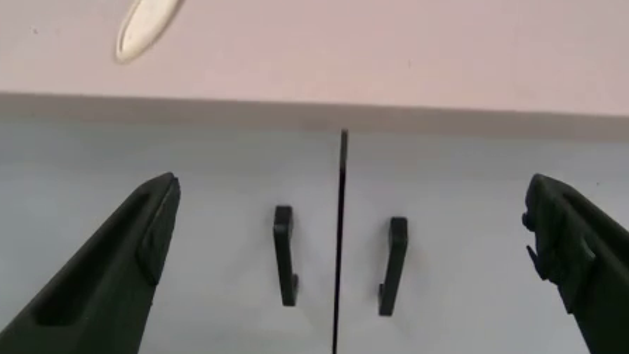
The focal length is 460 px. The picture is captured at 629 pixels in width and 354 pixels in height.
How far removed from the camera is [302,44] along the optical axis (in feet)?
0.930

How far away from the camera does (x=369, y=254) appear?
32.3cm

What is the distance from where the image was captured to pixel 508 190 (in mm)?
271

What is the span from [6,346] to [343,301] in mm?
309

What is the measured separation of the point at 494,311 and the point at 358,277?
11.1 centimetres

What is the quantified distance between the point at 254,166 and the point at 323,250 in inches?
3.34

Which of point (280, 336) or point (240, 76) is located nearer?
point (240, 76)

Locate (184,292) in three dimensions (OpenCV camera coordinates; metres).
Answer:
(-0.111, 0.099, 0.390)

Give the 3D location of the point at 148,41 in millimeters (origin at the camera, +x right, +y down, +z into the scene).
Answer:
(-102, -83, 288)

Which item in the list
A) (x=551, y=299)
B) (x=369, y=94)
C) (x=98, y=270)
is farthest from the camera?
(x=551, y=299)

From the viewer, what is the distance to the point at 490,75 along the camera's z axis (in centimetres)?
25.7

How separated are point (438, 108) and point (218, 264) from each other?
210 mm

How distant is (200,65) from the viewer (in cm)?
27.0

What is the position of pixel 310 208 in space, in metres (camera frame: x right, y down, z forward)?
(-0.003, 0.021, 0.301)

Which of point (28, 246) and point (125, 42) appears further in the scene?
point (28, 246)

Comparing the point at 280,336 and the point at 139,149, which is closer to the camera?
the point at 139,149

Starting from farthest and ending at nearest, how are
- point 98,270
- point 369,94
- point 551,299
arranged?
point 551,299 > point 369,94 > point 98,270

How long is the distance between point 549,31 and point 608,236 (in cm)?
23.3

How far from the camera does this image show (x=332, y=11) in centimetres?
31.3

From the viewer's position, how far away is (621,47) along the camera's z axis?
0.883 feet

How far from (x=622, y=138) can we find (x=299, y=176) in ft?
0.586

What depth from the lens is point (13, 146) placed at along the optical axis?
0.315m

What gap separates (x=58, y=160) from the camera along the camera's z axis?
320 millimetres
